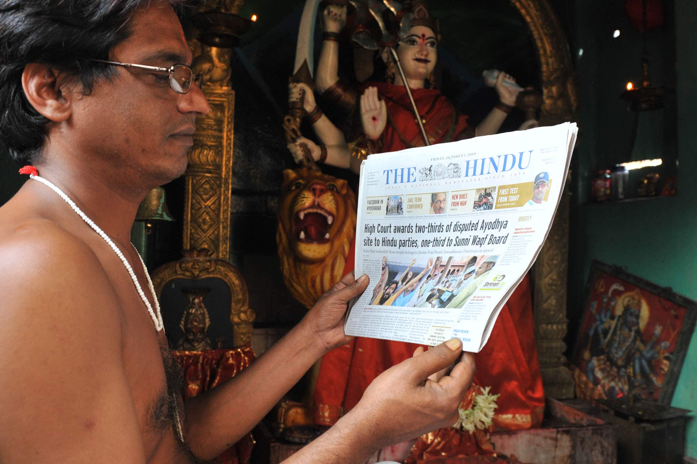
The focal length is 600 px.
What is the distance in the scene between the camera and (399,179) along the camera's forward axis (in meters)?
1.25

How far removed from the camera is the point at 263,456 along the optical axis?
2.59 metres

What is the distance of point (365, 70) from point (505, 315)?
1538 millimetres

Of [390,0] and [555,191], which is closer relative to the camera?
[555,191]

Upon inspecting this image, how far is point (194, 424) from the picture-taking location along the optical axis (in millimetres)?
1321

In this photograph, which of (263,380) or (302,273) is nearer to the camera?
(263,380)

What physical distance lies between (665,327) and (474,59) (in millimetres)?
1881

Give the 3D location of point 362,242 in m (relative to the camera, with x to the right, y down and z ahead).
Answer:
(0.03, 0.02, 1.33)

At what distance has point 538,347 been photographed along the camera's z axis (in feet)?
11.7

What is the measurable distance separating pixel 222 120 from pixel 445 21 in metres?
1.66

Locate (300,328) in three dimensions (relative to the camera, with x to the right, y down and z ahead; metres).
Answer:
(-0.11, 0.21, 1.34)

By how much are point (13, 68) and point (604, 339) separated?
3.52 metres

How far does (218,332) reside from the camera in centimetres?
262

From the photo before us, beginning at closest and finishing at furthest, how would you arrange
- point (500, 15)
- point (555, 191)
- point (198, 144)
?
point (555, 191), point (198, 144), point (500, 15)

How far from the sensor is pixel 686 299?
3235 mm

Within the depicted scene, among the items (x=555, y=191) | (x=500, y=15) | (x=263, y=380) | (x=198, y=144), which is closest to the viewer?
(x=555, y=191)

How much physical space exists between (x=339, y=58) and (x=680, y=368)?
2.46 meters

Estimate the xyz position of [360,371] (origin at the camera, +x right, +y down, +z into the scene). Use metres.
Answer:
(0.05, 0.65, 2.85)

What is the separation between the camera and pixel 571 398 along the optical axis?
3.59 meters

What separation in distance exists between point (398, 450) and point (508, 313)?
1.00 meters

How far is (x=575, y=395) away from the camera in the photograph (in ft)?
12.0

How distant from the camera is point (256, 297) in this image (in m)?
3.25

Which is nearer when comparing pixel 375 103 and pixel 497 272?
pixel 497 272
